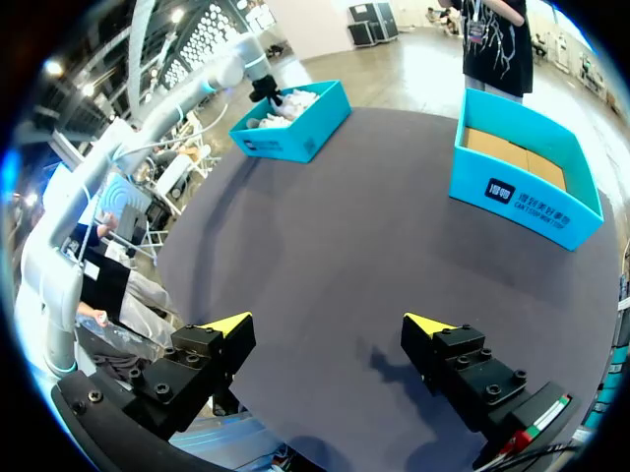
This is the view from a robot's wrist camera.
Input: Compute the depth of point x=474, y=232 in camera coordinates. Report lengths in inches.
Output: 13.5
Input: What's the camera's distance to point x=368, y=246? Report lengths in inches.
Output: 16.3
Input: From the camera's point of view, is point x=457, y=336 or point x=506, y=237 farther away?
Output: point x=506, y=237
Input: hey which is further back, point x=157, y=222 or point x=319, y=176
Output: point x=157, y=222
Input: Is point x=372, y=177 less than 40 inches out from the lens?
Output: Yes
